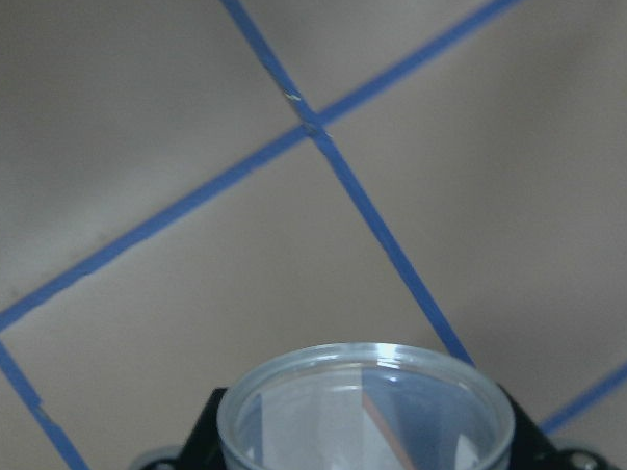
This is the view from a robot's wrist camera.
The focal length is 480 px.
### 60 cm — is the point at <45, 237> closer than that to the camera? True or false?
True

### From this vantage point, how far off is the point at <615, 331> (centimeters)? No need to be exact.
31 cm

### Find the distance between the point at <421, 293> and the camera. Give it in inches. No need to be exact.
12 in

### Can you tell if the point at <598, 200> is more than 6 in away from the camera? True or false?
True

